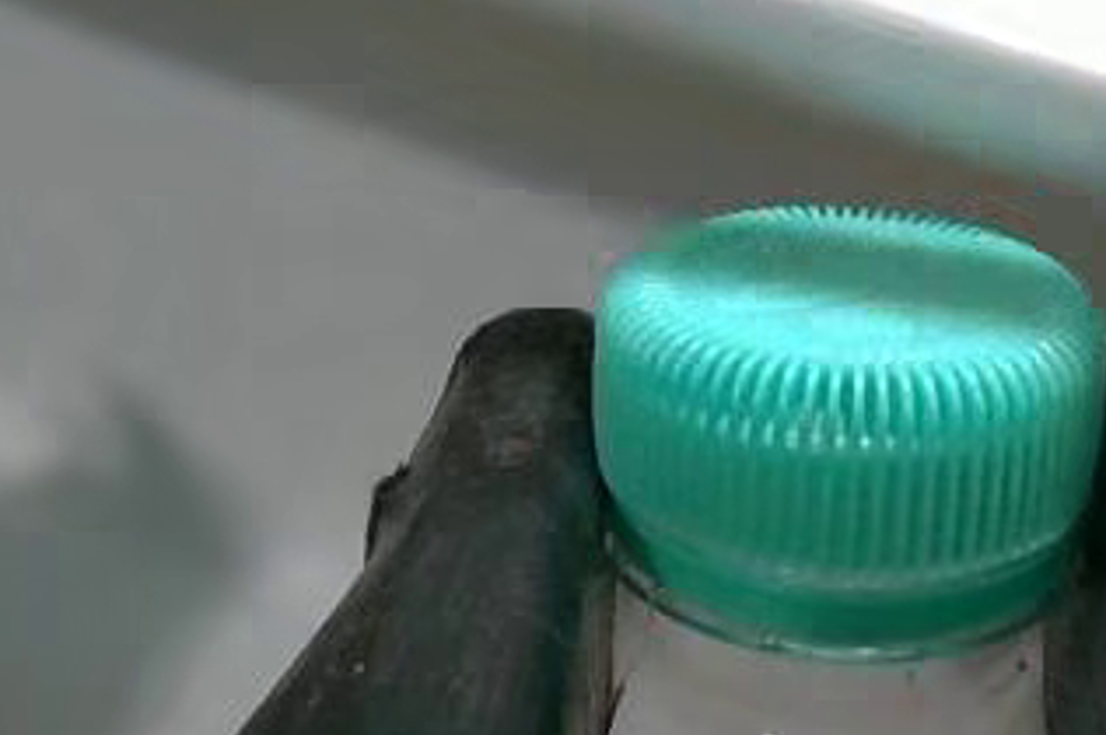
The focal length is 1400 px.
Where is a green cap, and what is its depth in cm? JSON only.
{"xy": [845, 400], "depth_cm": 7.1}
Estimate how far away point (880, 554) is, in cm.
7.4
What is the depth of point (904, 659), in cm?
7.9
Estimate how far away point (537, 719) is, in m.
0.061
